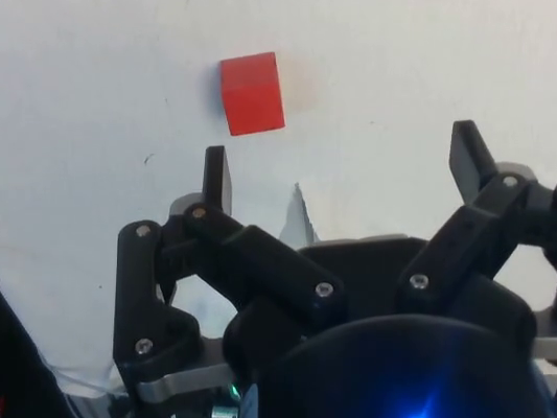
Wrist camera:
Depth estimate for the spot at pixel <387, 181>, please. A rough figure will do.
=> 681 millimeters
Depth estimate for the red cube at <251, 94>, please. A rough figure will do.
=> 540 millimeters
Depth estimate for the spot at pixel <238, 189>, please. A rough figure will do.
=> 674 millimeters
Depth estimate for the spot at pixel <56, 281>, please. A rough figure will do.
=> 763 millimeters
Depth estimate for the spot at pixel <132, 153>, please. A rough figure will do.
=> 637 millimeters
